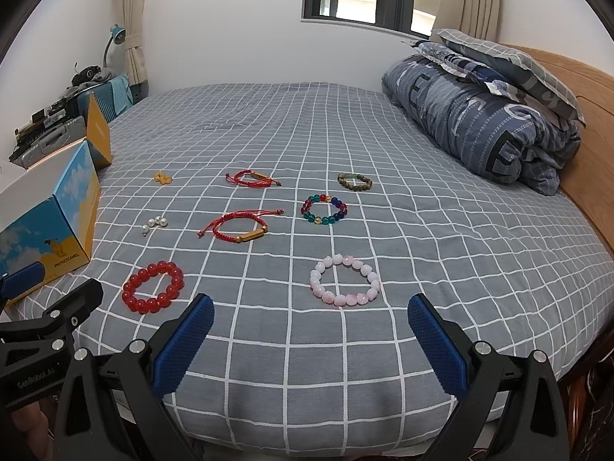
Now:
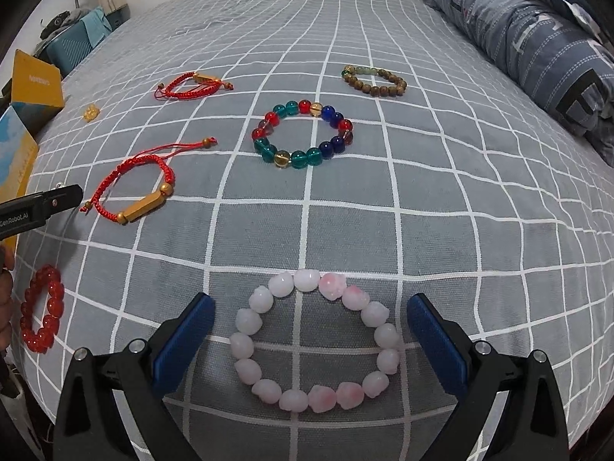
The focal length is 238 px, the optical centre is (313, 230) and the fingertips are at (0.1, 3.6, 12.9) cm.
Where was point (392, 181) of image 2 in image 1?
[366, 228]
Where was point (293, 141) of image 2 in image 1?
[320, 213]
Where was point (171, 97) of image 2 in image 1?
[239, 184]
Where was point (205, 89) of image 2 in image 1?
[264, 183]
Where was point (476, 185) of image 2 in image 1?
[409, 227]
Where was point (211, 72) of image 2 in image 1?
[261, 171]
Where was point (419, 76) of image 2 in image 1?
[380, 175]
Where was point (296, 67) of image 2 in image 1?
[312, 174]
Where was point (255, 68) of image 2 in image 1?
[288, 173]
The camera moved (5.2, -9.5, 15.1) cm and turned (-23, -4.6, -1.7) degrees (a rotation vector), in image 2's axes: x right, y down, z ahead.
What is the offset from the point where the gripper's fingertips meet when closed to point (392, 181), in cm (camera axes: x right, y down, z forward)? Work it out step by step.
Same point in image 1: (366, 228)
Lens distortion: small
Corrected for the turn = (366, 228) rotated by (23, 4.6, 1.7) degrees = (394, 127)
Shift in y = 127 - 181 = -54 px
Pixels from centre = 127 - 230 = -103 px
Depth = (focal length * move down - pixels from centre * move ahead) / shift = (238 * (-9.5) - (-103) * 15.1) / (-54) = (-2261 - (-1555.3)) / (-54) = -705.7 / (-54) = 13.1 cm
Right of the camera: about 4.6 cm
Down from the camera: about -2.9 cm
Offset = (right, down, depth) - fingertips = (4.6, -2.9, 13.1) - (0.1, 3.6, 12.9) = (4.5, -6.5, 0.2) cm
If I closed now, would that point be between the fingertips? no
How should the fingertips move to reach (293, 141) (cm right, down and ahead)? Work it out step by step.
Same point in image 1: (320, 213)
Lens distortion: small
Corrected for the turn = (320, 213) rotated by (23, 4.6, 1.7) degrees = (344, 108)
Shift in x = 344 - 293 = 51 px
Pixels from centre = 344 - 313 = 31 px
Depth = (focal length * move right - pixels from centre * move ahead) / shift = (238 * 5.2 - 31 * 15.1) / 51 = (1237.6 - 468.1) / 51 = 769.5 / 51 = 15.1 cm
Right of the camera: about -1.3 cm
Down from the camera: about -6.0 cm
Offset = (right, down, depth) - fingertips = (-1.3, -6.0, 15.1) - (0.1, 3.6, 12.9) = (-1.4, -9.6, 2.2) cm
If I closed now, would that point be between the fingertips? no
